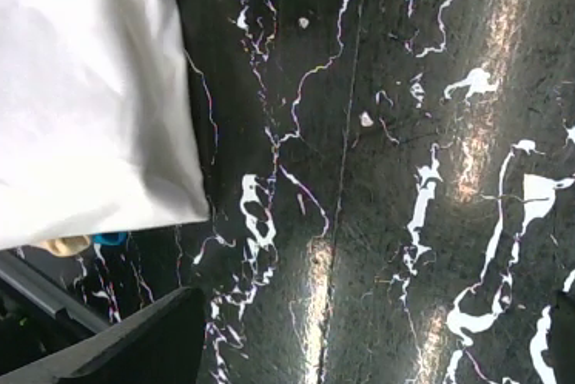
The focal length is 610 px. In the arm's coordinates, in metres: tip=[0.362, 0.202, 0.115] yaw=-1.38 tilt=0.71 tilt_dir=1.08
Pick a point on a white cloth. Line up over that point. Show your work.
White cloth: pixel (36, 119)
Where the gripper would land: (529, 177)
Gap right in the image ≈ -0.219 m
Gap up in the image ≈ 0.008 m
Image right, in the arm's axes = (cos(yaw), sin(yaw)) = (cos(-1.38), sin(-1.38)) = (0.190, -0.982)
Image up, in the arm's axes = (-sin(yaw), cos(yaw)) = (0.982, 0.190)
Move = gap right × image right + gap up × image up = -0.219 × (0.190, -0.982) + 0.008 × (0.982, 0.190) = (-0.034, 0.217) m
Goal = tip + move = (0.362, 0.202) + (-0.034, 0.217) = (0.328, 0.419) m
Distance to move = √((-0.034)² + 0.217²) = 0.220 m
Already lined up (within 0.02 m)? 0.220 ≥ 0.02, so no
